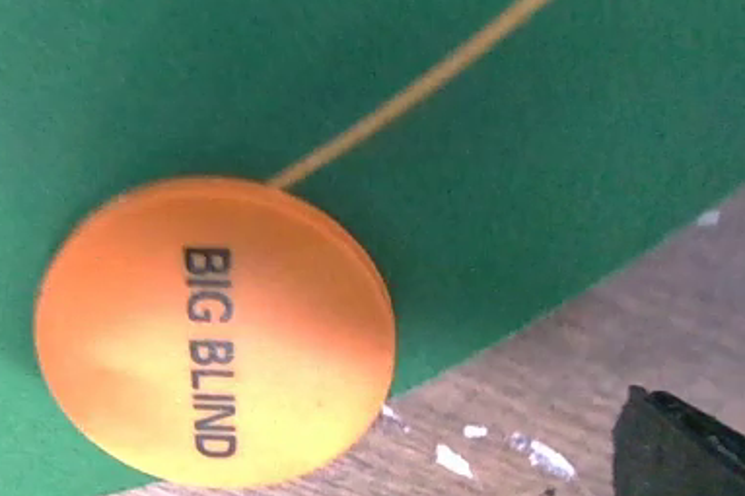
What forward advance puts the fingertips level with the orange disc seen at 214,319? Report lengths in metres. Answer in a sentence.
Along the gripper's pointing direction, the orange disc seen at 214,319 lies ahead of the fingertips by 0.008 m.

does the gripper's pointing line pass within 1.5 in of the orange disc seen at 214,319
Yes.

